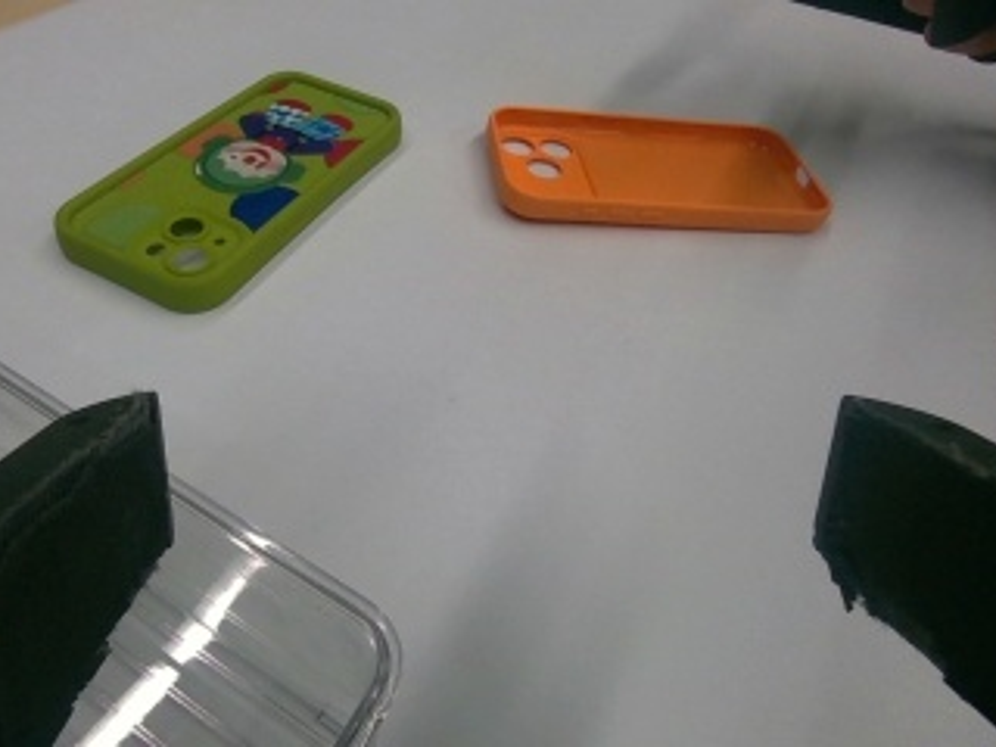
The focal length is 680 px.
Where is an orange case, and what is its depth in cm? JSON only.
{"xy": [589, 166], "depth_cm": 32.1}
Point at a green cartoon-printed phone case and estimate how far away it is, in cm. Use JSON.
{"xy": [188, 219], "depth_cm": 25.8}
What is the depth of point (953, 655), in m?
0.071
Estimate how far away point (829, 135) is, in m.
0.367
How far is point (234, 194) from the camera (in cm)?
27.0
